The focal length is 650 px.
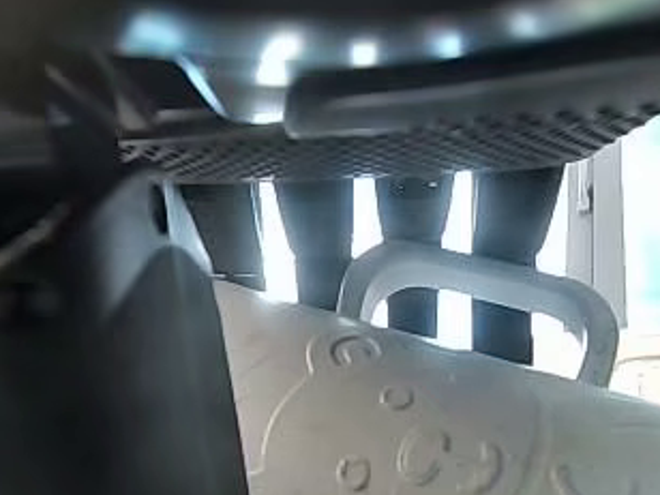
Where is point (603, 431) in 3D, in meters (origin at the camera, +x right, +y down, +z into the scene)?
(0.038, 0.025, 0.084)

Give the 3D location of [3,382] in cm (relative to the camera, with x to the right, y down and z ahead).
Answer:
(-2.4, 1.0, 4.7)

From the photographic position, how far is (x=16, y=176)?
5.2 centimetres

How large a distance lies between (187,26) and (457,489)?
6.3cm

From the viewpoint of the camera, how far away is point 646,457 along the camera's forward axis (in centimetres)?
8.1

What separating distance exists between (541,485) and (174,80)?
6.5cm

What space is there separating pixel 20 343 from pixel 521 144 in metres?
0.05

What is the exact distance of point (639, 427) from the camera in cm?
8.4

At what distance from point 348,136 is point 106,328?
0.105ft

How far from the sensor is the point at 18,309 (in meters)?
0.05

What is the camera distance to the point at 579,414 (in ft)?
0.28

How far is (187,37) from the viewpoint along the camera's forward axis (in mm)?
53

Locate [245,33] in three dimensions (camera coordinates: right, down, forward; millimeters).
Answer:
(-6, -16, 53)

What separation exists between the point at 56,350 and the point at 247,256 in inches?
3.05

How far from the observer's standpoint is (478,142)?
73 millimetres

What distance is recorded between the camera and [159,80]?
0.06 m

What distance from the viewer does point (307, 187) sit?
11.3cm

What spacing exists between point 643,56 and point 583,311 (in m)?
0.06
